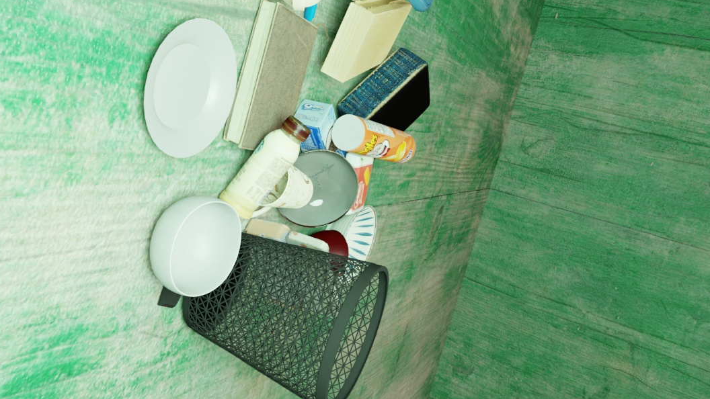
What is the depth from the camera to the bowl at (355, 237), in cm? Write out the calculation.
Opposite edges: (363, 206), (363, 261)
Real size parallel to the image plane ≈ 11.5 cm
Size in pixels = 261 - 206 = 55 px
Focal length ≈ 620 px
Distance = focal length * real size / size in pixels = 620 * 11.5 / 55 = 129.6 cm
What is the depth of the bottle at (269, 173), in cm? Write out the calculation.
Opposite edges: (300, 122), (234, 208)
Real size parallel to the image plane ≈ 15.8 cm
Size in pixels = sqrt((300 - 234)^2 + (208 - 122)^2) = 108 px
Distance = focal length * real size / size in pixels = 620 * 15.8 / 108 = 90.7 cm
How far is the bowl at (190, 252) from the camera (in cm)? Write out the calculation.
Opposite edges: (195, 195), (195, 296)
Real size parallel to the image plane ≈ 13.4 cm
Size in pixels = 296 - 195 = 101 px
Distance = focal length * real size / size in pixels = 620 * 13.4 / 101 = 82.3 cm
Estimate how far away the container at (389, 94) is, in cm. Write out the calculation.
Opposite edges: (342, 115), (408, 50)
Real size parallel to the image plane ≈ 18.3 cm
Size in pixels = sqrt((408 - 342)^2 + (115 - 50)^2) = 93 px
Distance = focal length * real size / size in pixels = 620 * 18.3 / 93 = 122.0 cm
